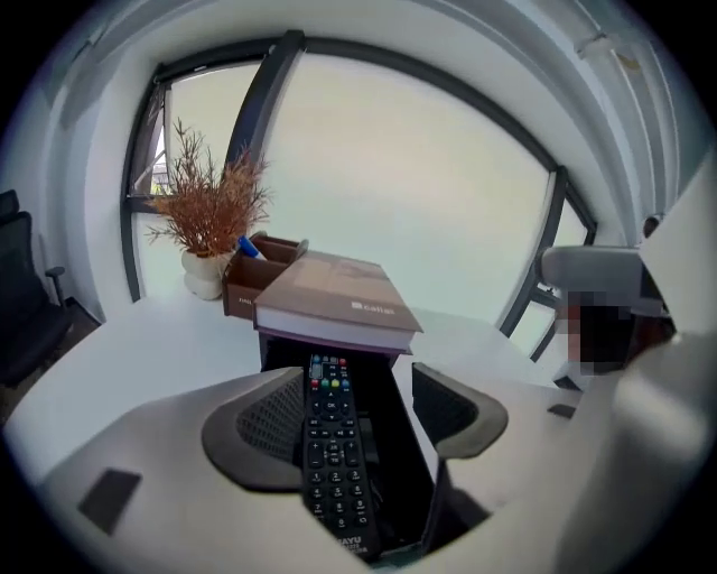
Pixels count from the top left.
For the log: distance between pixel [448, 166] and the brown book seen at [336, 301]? 84 centimeters
